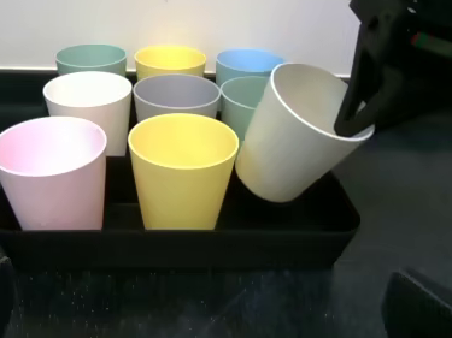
Operator: depth of the cream cup at (294, 140)
Robot: 23.7 centimetres
Operator: What's the grasp width for the yellow cup at (183, 171)?
Robot: 6.7 centimetres
Operator: How much distance separates the camera from the black tray at (162, 244)?
Robot: 27.3 centimetres
